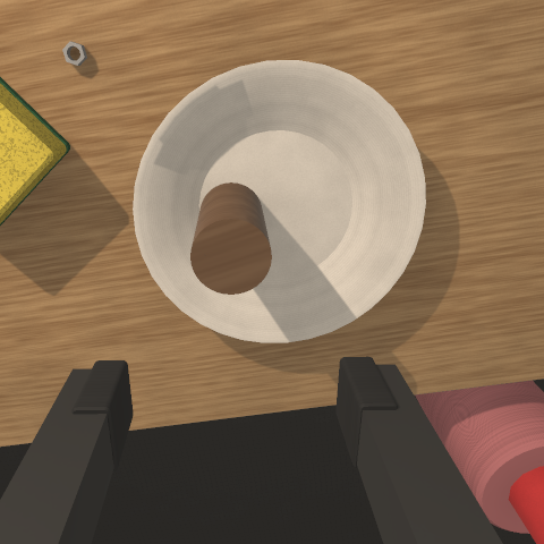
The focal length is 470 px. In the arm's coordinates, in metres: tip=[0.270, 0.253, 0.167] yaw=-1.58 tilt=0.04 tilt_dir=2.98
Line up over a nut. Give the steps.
Nut: at (69, 58)
Spot straight below the gripper: (233, 262)
Error right in the picture ≈ -0.080 m
Error up in the picture ≈ 0.082 m
Picture right, in the arm's axes = (cos(yaw), sin(yaw)) = (cos(-1.58), sin(-1.58)) = (-0.009, -1.000)
Picture up, in the arm's axes = (-sin(yaw), cos(yaw)) = (1.000, -0.009)
Move = error right * picture right + error up * picture up = -0.080 * (-0.009, -1.000) + 0.082 * (1.000, -0.009) = (0.083, 0.079) m
New position = tip + move = (0.270, 0.253) + (0.083, 0.079) = (0.353, 0.332) m
Distance to move = sqrt(0.083^2 + 0.079^2) = 0.115 m
Lined up before moving (within 0.02 m)? 0.115 >= 0.02, so no
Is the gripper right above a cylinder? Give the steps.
Cylinder: at (230, 240)
Spot straight below the gripper: (233, 262)
Error right in the picture ≈ -0.001 m
Error up in the picture ≈ 0.010 m
Picture right, in the arm's axes = (cos(yaw), sin(yaw)) = (cos(-1.58), sin(-1.58)) = (-0.009, -1.000)
Picture up, in the arm's axes = (-sin(yaw), cos(yaw)) = (1.000, -0.009)
Move = error right * picture right + error up * picture up = -0.001 * (-0.009, -1.000) + 0.010 * (1.000, -0.009) = (0.010, 0.001) m
New position = tip + move = (0.270, 0.253) + (0.010, 0.001) = (0.280, 0.254) m
Distance to move = sqrt(0.010^2 + 0.001^2) = 0.010 m
Lined up (within 0.02 m)? 0.010 < 0.02, so yes
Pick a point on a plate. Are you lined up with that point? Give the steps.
Plate: at (306, 187)
Spot straight below the gripper: (233, 262)
Error right in the picture ≈ 0.041 m
Error up in the picture ≈ 0.016 m
Picture right, in the arm's axes = (cos(yaw), sin(yaw)) = (cos(-1.58), sin(-1.58)) = (-0.009, -1.000)
Picture up, in the arm's axes = (-sin(yaw), cos(yaw)) = (1.000, -0.009)
Move = error right * picture right + error up * picture up = 0.041 * (-0.009, -1.000) + 0.016 * (1.000, -0.009) = (0.016, -0.041) m
New position = tip + move = (0.270, 0.253) + (0.016, -0.041) = (0.286, 0.212) m
Distance to move = sqrt(0.016^2 + (-0.041)^2) = 0.044 m
Lined up (within 0.02 m)? 0.044 >= 0.02, so no
